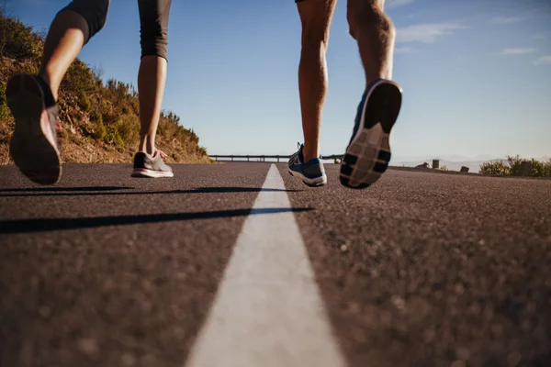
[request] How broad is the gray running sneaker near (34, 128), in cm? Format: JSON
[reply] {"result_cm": 9.9}
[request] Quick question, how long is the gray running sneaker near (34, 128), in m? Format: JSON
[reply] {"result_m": 0.255}
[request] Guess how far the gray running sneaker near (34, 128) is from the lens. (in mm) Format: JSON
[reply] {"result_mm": 1172}
